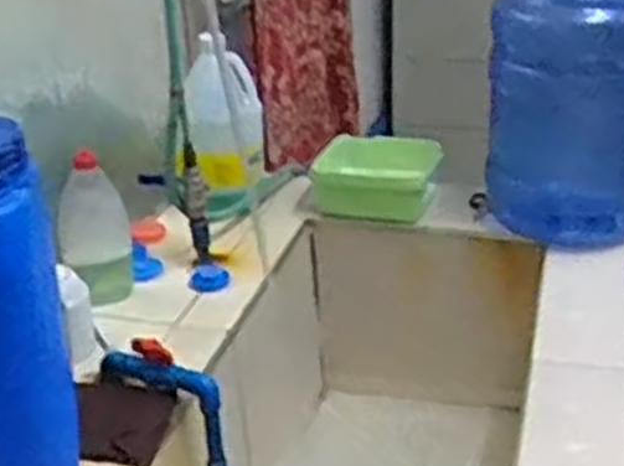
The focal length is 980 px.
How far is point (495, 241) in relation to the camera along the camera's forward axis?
59.69 inches

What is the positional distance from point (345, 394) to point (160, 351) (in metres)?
0.630

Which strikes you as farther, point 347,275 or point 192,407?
point 347,275

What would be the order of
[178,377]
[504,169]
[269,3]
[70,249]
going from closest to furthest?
1. [178,377]
2. [70,249]
3. [504,169]
4. [269,3]

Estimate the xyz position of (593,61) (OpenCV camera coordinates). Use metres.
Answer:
(0.394, -0.240, 1.344)

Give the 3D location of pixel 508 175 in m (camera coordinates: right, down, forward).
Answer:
(0.306, -0.090, 1.514)

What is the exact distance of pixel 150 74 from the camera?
5.313 feet

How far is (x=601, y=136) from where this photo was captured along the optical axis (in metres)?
1.405

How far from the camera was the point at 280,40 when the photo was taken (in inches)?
82.11

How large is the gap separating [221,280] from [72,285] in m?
0.237

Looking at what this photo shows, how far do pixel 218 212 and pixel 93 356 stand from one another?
0.324m

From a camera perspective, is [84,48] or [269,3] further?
[269,3]

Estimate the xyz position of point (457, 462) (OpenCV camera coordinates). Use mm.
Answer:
(229, 361, 1558)

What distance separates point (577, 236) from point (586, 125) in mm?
191

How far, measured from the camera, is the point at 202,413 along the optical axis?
1.190 metres

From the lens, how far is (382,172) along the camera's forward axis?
5.438 feet

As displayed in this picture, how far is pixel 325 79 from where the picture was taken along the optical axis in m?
2.445

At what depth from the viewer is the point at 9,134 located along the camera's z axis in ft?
2.578

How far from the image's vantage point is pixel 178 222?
1550 mm

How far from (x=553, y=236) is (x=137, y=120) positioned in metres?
0.705

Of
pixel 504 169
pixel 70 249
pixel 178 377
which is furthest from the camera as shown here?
pixel 504 169

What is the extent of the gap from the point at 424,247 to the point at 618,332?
33.2 centimetres
